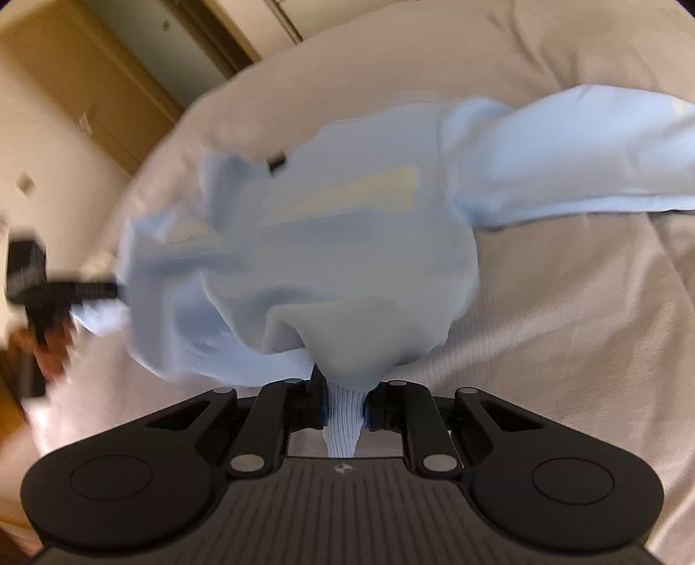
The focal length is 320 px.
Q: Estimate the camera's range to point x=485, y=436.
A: ~2.6 inches.
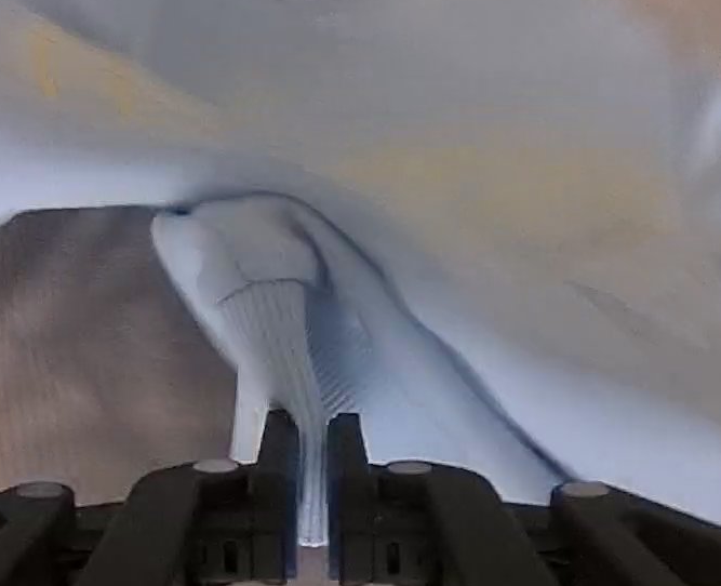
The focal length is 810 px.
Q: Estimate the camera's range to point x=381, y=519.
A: ~4.1 inches.
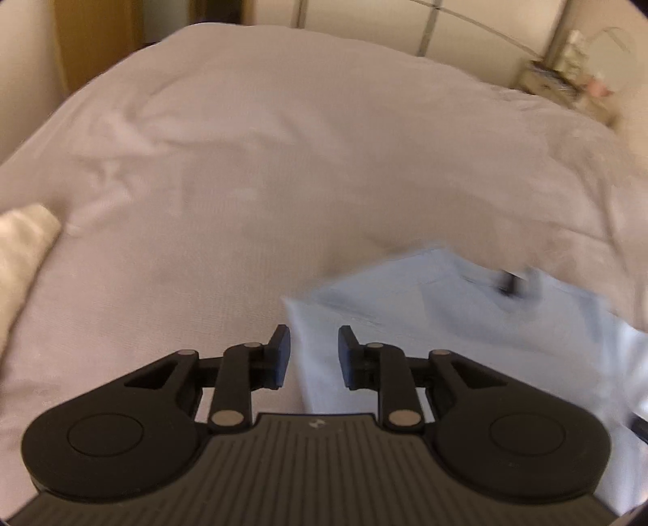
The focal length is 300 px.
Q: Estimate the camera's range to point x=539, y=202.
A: ~16.5 inches.
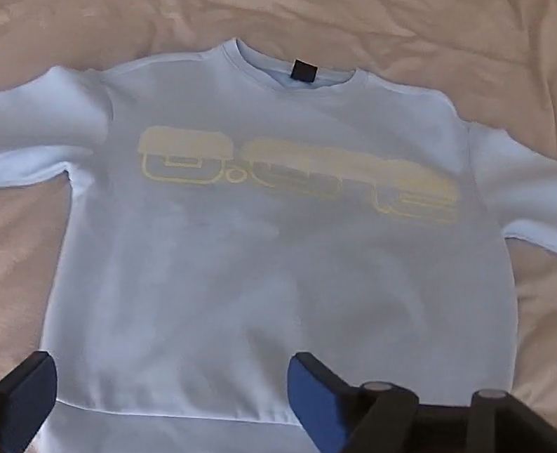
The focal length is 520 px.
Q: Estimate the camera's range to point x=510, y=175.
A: ~25.8 inches.
